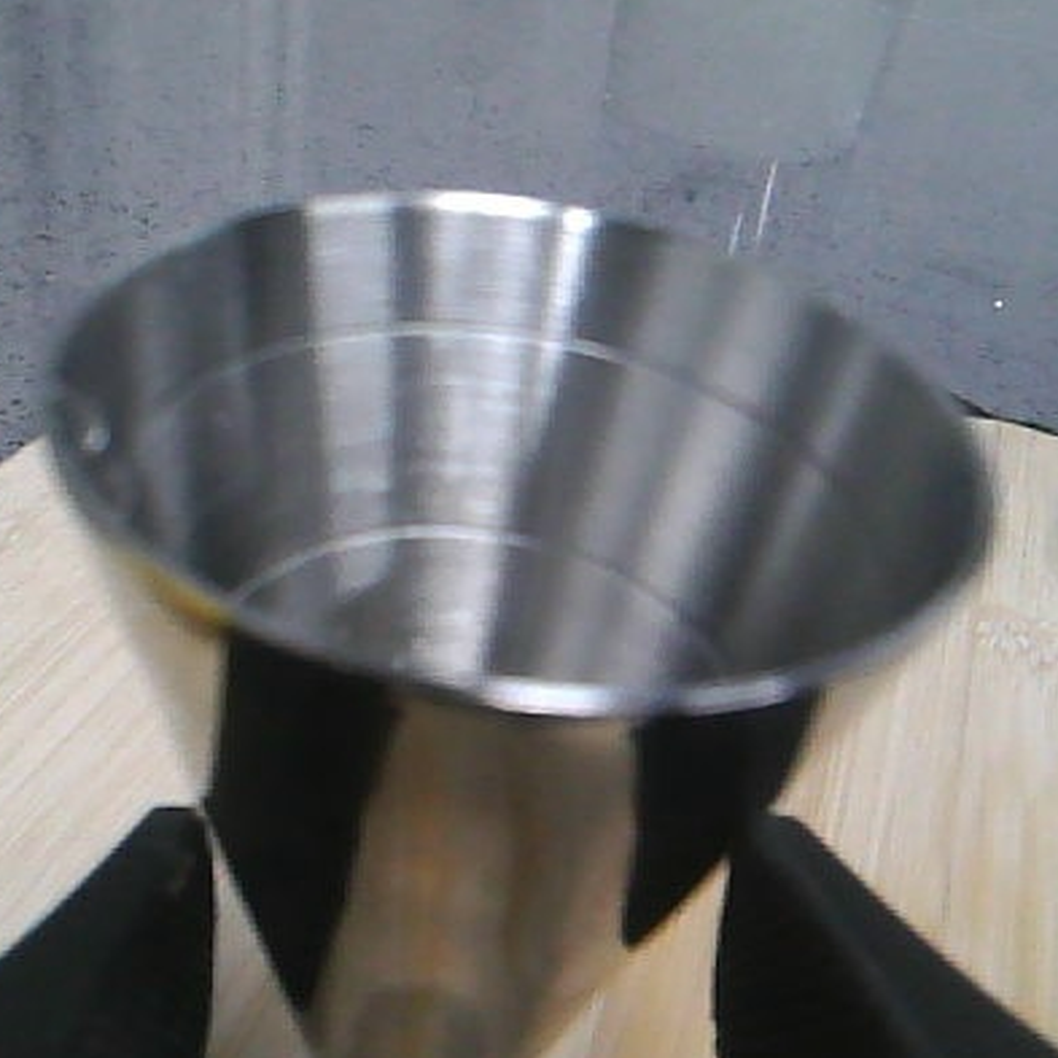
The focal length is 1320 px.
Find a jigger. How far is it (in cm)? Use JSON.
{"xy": [526, 499], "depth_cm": 9.5}
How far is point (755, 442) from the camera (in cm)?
8.5
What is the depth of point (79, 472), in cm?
6.1
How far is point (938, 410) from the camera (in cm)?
7.2
